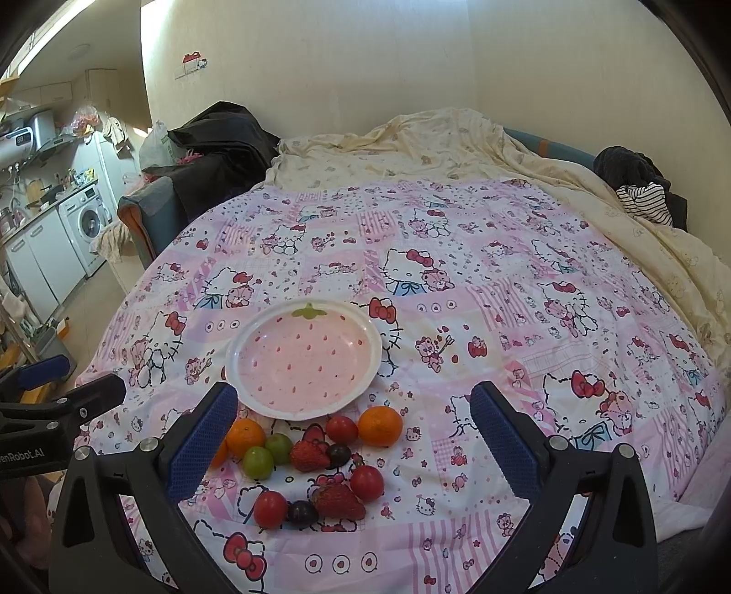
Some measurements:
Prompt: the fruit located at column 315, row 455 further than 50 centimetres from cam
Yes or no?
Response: No

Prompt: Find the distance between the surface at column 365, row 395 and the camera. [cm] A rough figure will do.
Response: Around 31 centimetres

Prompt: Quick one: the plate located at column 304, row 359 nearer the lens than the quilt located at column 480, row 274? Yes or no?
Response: Yes

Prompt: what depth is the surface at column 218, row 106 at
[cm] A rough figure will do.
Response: Around 110 centimetres

